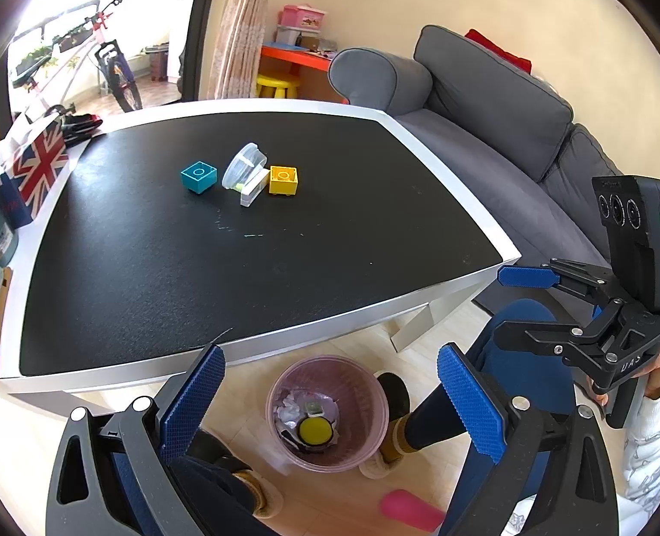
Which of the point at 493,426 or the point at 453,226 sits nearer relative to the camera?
the point at 493,426

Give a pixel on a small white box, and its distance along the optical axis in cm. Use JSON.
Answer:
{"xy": [255, 188], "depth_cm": 27.6}

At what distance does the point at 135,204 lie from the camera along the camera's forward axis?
0.239 m

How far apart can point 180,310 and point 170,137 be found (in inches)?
12.52

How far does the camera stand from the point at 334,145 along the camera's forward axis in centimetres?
42.3

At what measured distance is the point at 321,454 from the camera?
473 mm

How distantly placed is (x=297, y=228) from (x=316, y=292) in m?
0.079

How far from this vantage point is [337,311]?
228 millimetres

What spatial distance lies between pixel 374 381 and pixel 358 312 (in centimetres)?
26.3

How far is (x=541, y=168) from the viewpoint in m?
0.864

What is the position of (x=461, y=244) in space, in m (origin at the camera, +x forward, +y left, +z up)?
(0.346, -0.188, 0.035)

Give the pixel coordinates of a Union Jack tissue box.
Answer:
(38,164)

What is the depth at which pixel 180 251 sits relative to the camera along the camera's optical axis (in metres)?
0.221

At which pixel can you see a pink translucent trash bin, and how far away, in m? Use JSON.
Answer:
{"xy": [367, 397], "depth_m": 0.461}

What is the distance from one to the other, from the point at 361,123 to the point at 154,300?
543 millimetres

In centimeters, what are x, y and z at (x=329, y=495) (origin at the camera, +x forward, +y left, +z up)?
(43.8, 0.2, -51.7)

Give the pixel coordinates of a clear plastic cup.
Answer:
[243, 167]

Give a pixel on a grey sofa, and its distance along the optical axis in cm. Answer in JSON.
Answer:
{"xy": [479, 126], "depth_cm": 90.3}

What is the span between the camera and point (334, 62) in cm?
62.3

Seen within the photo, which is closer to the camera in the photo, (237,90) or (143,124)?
(143,124)

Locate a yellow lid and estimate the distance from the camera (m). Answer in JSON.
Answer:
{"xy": [316, 430], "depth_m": 0.506}

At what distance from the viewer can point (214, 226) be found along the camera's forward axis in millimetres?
250

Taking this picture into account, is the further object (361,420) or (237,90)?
(237,90)
